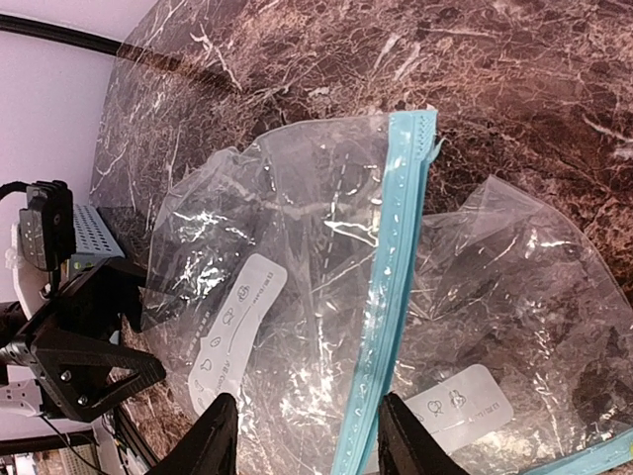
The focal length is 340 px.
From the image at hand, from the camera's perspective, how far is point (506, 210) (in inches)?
4.65

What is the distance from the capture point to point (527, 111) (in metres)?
0.11

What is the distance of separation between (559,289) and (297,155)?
155mm

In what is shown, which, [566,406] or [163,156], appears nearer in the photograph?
[566,406]

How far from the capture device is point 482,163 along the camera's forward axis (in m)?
0.13

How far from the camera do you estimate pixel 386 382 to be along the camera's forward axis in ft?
0.36

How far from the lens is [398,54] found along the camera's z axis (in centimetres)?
15.4

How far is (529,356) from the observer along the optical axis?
0.11m

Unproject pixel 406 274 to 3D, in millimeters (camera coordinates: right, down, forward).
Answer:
(34, 12, 112)

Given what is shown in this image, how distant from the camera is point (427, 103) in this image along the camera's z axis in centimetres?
14.3

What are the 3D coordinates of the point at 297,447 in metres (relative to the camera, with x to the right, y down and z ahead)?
(-0.006, 0.133, 0.187)

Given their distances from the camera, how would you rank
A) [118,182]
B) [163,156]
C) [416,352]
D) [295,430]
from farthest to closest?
1. [118,182]
2. [163,156]
3. [295,430]
4. [416,352]

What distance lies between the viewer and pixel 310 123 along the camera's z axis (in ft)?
0.63

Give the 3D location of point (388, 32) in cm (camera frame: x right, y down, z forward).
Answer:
(4.4, -11.2, 15.7)

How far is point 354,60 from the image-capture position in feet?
0.57

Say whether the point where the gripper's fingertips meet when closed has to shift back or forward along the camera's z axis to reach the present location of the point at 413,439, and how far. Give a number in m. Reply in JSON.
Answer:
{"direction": "back", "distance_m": 0.027}

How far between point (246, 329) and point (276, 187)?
0.10 metres

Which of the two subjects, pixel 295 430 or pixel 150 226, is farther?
pixel 150 226

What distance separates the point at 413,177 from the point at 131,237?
39.8cm

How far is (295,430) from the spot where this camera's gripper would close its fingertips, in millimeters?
117

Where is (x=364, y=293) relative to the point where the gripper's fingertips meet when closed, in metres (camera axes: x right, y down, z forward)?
(0.027, -0.025, 0.068)

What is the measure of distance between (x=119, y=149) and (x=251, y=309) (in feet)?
1.39

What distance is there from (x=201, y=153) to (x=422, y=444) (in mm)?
275

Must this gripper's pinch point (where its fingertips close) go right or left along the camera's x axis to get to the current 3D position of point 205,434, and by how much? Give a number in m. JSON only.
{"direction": "left", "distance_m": 0.025}

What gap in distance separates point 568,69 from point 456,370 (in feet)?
0.45

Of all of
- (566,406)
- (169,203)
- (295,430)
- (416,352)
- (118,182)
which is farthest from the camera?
(118,182)

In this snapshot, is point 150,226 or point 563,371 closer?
point 563,371
